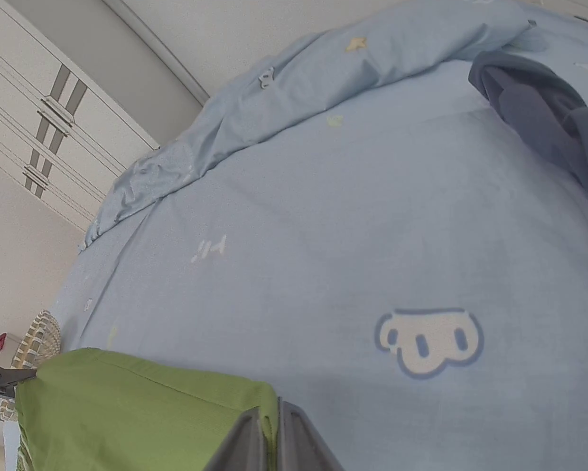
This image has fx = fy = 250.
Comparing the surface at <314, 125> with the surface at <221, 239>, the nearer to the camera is the surface at <221, 239>.
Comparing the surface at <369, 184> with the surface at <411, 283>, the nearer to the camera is the surface at <411, 283>.
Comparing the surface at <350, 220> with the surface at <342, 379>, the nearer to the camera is the surface at <342, 379>.
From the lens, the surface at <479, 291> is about 4.4 in away.
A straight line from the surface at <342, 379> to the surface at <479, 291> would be 3.4 in long.
